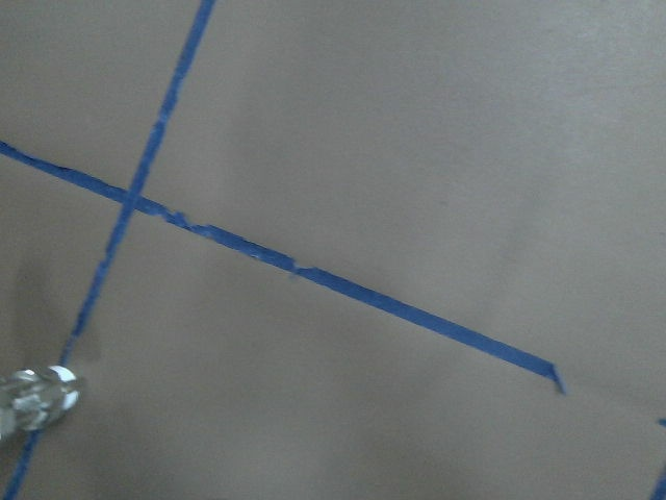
Please determine how far apart the point at 198,483 and the point at 99,301 are.
[A] 1179 millimeters
[B] 586 millimeters
[C] 145 millimeters
[D] 291 millimeters
C
The point at 198,483 — depth?
[A] 1285 millimeters
[B] 652 millimeters
[C] 331 millimeters
C
What's the distance from my viewpoint to the point at 643,404?
[A] 502 millimeters
[B] 107 millimeters
[C] 300 millimeters
[D] 179 millimeters
C
Where along the depth axis is the point at 467,293, counting from the camera?
[A] 183 millimeters
[B] 314 millimeters
[C] 538 millimeters
B
What's the straight distance from the point at 190,145 over to the point at 322,289?
[A] 76 millimeters
[B] 136 millimeters
[C] 246 millimeters
[D] 42 millimeters
B
